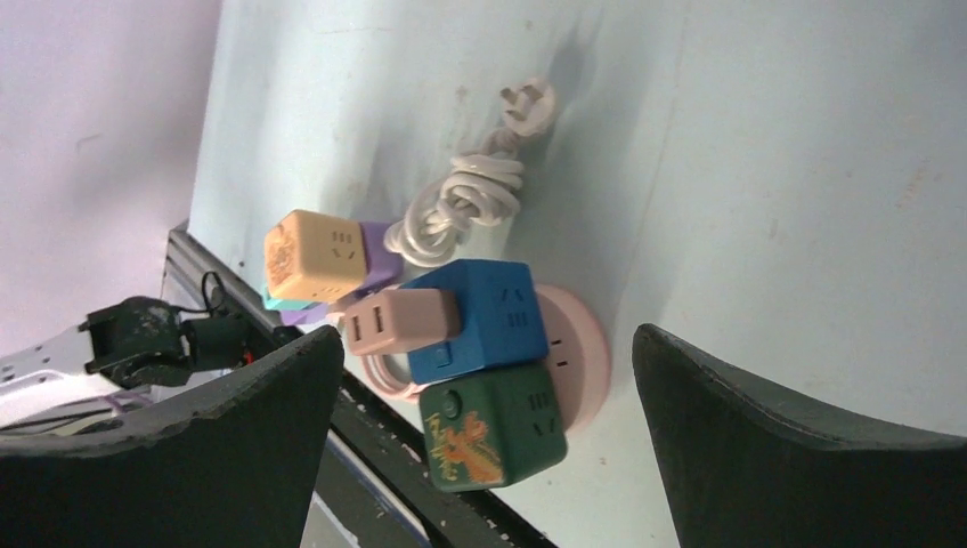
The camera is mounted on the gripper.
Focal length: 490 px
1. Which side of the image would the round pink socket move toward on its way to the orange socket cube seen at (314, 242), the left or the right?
left
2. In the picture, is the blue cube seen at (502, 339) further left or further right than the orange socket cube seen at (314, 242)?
right
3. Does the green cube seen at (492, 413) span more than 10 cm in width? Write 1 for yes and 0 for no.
0
